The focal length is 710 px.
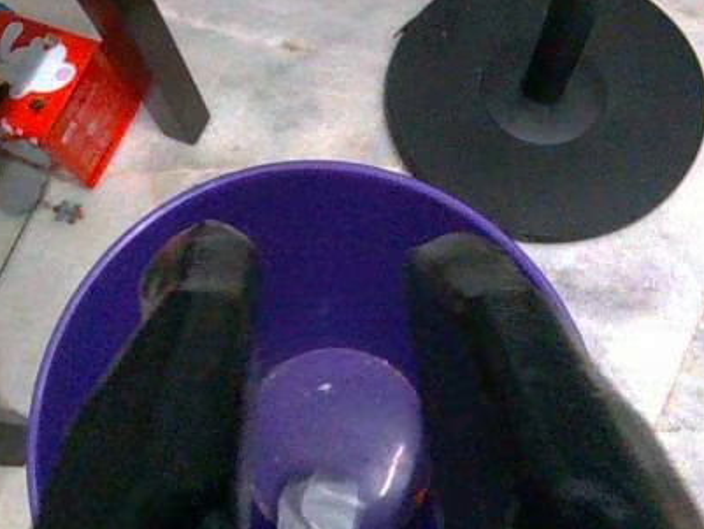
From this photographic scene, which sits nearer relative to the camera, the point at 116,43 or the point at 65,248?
the point at 116,43

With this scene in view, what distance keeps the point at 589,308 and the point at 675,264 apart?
89 mm

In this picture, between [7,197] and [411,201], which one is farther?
[7,197]

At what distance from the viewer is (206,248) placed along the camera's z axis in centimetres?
9.0

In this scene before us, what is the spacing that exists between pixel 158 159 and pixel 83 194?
0.09 meters

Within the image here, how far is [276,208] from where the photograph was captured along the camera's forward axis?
1.321 feet

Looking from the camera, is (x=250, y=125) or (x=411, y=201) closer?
(x=411, y=201)

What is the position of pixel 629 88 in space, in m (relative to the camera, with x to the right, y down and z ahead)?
(0.261, -0.167, 0.700)

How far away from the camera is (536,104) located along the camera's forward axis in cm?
69.5

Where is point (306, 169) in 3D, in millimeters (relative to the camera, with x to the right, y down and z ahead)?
(-25, -50, 378)

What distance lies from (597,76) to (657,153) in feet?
0.30

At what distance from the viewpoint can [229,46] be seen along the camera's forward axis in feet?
2.46

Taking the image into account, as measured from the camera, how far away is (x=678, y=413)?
64.7cm

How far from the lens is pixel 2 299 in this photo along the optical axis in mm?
686

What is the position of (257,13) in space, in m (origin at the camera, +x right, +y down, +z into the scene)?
(-0.104, -0.274, 0.758)

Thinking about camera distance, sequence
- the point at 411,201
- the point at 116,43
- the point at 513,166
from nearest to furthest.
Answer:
the point at 411,201
the point at 116,43
the point at 513,166

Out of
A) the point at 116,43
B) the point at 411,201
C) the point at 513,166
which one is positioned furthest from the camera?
the point at 513,166

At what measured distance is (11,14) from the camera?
64.0cm

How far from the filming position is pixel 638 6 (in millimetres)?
723

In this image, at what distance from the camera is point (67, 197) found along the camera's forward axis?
70.9 cm

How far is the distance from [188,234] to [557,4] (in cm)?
55.3

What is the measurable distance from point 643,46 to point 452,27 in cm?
18.2

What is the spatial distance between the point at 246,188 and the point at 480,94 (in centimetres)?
39.0
